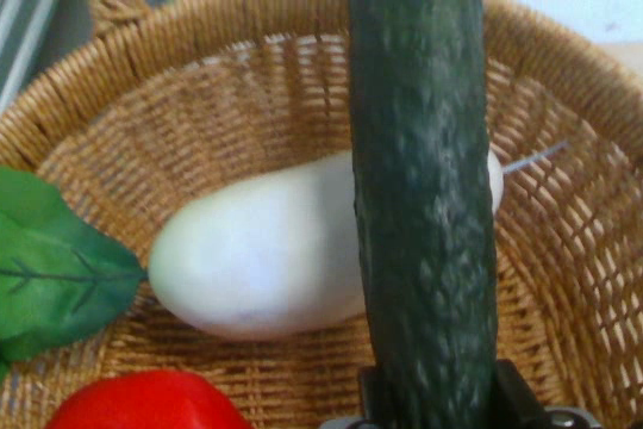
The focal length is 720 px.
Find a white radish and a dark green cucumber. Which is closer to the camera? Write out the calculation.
White radish: at (260, 268), depth ≈ 23.8 cm
Dark green cucumber: at (419, 227), depth ≈ 16.1 cm
Comparison: 16.1 < 23.8
Answer: dark green cucumber
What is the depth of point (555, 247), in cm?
26.7
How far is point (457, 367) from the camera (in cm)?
16.2
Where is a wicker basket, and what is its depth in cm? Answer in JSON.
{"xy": [593, 237], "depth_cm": 25.4}
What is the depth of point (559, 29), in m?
0.232
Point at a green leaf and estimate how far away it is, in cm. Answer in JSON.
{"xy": [16, 268], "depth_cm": 22.7}
